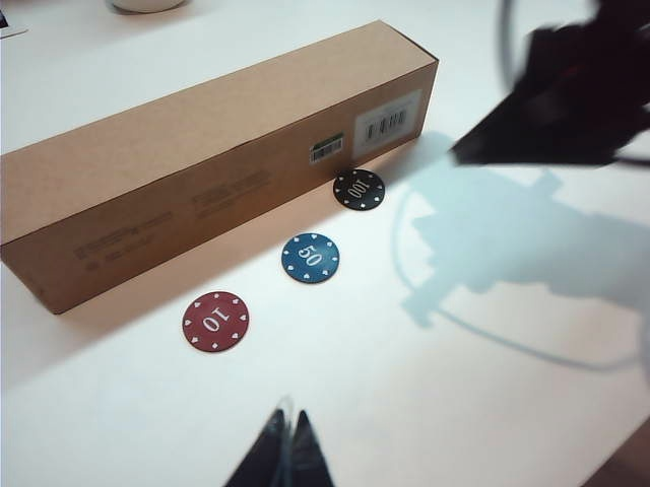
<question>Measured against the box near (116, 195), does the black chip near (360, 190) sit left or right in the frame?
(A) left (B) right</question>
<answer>B</answer>
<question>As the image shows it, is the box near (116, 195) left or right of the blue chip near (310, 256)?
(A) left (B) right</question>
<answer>A</answer>
